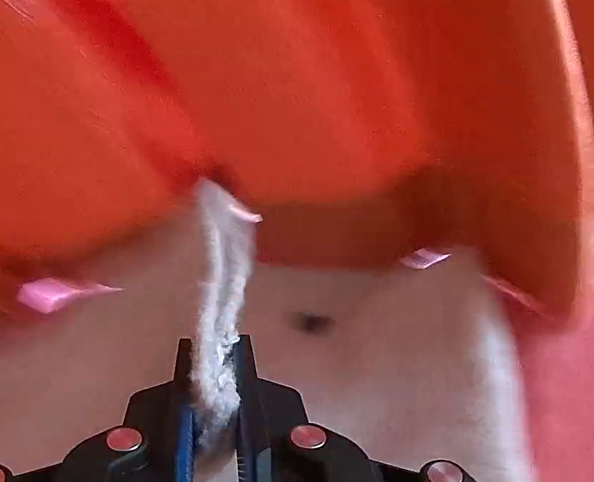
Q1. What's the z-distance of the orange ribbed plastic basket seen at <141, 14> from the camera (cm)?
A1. Around 20.8 cm.

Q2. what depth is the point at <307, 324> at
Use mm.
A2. I'd estimate 267 mm.

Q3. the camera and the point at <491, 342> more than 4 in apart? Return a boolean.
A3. true

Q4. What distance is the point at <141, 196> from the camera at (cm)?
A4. Roughly 31.0 cm.

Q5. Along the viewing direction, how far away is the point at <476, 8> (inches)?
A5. It's roughly 6.3 in from the lens.

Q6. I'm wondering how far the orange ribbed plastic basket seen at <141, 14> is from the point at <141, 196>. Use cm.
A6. 14.1 cm

